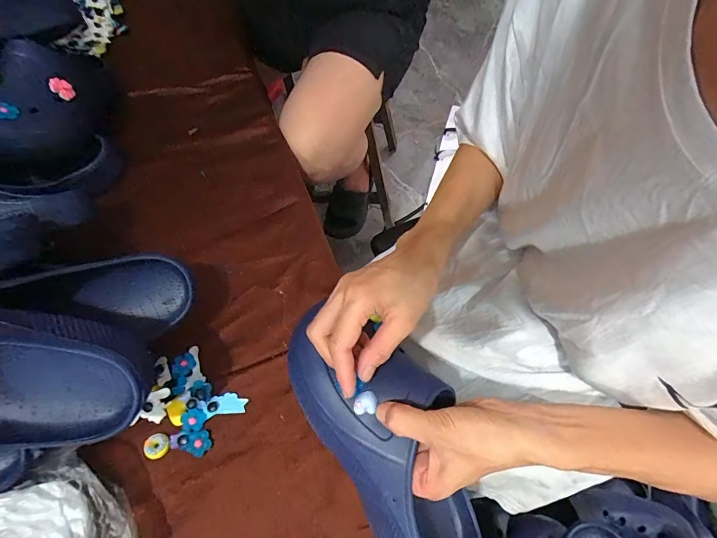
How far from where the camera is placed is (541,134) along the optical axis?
0.29 m

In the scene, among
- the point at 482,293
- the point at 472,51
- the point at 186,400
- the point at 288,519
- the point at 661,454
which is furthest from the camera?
the point at 472,51

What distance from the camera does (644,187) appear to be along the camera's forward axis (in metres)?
0.20

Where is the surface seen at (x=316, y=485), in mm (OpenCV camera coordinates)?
(-42, 217, 368)

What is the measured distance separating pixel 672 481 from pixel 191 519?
1.355ft

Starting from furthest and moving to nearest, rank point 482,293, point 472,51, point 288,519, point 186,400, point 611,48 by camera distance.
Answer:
point 472,51 > point 482,293 > point 186,400 > point 288,519 > point 611,48

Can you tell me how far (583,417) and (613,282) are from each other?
110mm

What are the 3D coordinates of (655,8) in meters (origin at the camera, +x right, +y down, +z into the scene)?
(0.151, -0.132, 0.187)

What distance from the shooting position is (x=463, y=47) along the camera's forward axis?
1.67 m

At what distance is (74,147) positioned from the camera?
49.8 cm

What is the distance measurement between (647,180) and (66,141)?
632mm

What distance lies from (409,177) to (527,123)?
1034mm

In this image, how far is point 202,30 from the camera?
2.939ft

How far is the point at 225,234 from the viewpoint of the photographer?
50.4 cm

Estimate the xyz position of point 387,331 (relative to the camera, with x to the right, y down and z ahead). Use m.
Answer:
(0.023, 0.050, 0.295)

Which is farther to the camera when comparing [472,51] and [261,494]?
[472,51]

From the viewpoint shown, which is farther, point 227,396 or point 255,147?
point 255,147

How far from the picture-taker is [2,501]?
31.0 cm

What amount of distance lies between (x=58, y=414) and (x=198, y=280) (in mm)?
208

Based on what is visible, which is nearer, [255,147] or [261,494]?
[261,494]

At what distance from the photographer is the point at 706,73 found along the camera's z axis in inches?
6.41

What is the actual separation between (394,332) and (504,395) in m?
0.22

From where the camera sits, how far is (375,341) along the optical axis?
295 mm
